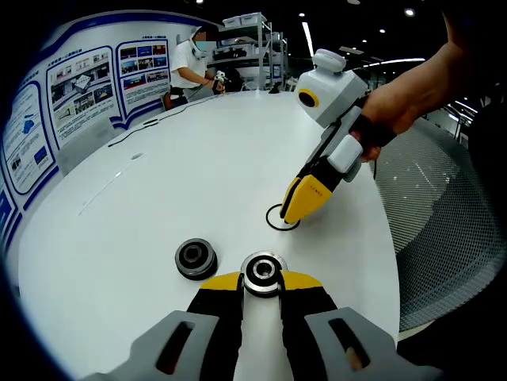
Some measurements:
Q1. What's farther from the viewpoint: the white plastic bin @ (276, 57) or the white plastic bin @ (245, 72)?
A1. The white plastic bin @ (276, 57) is more distant.

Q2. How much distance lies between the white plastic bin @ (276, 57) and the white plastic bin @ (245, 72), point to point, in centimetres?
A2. It's about 113.4 centimeters.

